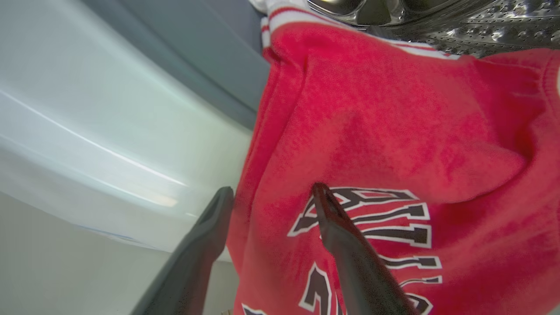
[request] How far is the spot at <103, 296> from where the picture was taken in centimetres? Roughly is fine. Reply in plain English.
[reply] I'd say 30 cm.
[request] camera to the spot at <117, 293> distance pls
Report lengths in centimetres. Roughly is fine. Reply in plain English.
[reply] I'd say 30 cm.
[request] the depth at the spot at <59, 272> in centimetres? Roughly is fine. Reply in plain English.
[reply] About 30 cm.
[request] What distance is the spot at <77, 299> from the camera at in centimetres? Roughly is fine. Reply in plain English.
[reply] Its depth is about 29 cm.
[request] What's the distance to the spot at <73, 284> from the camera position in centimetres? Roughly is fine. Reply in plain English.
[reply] Somewhere near 30 cm.
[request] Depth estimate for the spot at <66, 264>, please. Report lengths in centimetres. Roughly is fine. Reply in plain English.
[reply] 31 cm from the camera.
